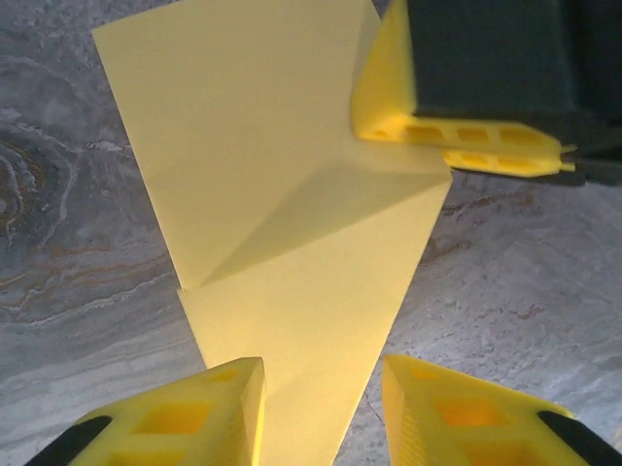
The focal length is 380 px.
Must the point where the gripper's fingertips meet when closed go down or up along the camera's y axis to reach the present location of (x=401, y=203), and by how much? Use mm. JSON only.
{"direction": "up", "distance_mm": 45}

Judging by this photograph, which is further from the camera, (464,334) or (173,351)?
(464,334)

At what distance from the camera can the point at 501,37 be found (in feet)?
0.272

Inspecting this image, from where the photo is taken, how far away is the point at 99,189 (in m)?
0.134

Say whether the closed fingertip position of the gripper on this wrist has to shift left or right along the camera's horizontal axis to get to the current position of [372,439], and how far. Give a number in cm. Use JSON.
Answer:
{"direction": "right", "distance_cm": 2.0}

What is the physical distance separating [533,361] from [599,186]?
0.287 ft

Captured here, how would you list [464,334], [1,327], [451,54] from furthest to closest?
1. [464,334]
2. [1,327]
3. [451,54]

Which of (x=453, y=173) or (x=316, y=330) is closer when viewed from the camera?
(x=316, y=330)

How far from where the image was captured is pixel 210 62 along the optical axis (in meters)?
0.139

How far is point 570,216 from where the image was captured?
0.561 feet

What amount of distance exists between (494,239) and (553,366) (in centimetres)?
6.0

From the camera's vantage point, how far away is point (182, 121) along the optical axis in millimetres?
136

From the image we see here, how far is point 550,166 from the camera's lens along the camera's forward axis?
102 millimetres

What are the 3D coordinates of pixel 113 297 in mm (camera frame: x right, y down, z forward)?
(-70, 22, 131)

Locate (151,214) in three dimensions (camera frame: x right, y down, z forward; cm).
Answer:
(-5.9, -0.7, 13.7)

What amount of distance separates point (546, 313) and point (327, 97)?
130mm

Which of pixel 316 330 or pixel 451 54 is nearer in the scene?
pixel 451 54

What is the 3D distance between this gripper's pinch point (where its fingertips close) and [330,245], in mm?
46

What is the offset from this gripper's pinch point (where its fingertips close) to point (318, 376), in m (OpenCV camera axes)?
(0.000, 0.013, 0.034)

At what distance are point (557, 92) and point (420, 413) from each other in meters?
0.067

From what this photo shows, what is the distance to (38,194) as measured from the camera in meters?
0.130

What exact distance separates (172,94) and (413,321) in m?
0.125

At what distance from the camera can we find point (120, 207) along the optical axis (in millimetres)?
135

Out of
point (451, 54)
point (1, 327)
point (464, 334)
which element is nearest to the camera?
point (451, 54)

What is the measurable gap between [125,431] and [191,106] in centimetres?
11.0

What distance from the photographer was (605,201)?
17.6cm

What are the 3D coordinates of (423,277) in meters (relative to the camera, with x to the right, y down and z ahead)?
(0.043, 0.018, 0.154)
